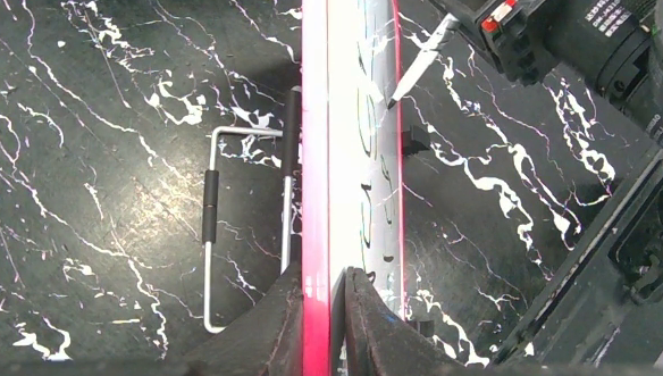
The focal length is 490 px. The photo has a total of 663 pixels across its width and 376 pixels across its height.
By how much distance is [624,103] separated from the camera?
24.0cm

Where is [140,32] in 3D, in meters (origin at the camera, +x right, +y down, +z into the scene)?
(-0.142, -0.115, 0.372)

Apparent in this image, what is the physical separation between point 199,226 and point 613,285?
0.385 m

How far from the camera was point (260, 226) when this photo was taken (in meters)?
0.373

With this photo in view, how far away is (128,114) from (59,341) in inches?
6.46

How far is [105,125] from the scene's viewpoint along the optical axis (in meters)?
0.353

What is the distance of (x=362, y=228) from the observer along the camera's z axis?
16.7 centimetres

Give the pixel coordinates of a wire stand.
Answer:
(212, 224)

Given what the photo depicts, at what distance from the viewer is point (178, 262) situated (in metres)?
0.351

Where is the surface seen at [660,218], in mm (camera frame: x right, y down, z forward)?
(324, 30, 477)

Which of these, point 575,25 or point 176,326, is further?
point 176,326

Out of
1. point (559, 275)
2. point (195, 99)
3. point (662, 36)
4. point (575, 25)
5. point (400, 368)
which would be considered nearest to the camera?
point (400, 368)

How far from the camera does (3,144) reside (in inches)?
13.07

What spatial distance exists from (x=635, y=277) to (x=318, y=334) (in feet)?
1.520

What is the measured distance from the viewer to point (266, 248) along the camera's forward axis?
37.1 cm

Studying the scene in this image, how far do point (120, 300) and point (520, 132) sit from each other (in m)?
0.367

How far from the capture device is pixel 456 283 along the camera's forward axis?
413 millimetres

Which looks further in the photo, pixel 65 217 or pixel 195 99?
pixel 195 99
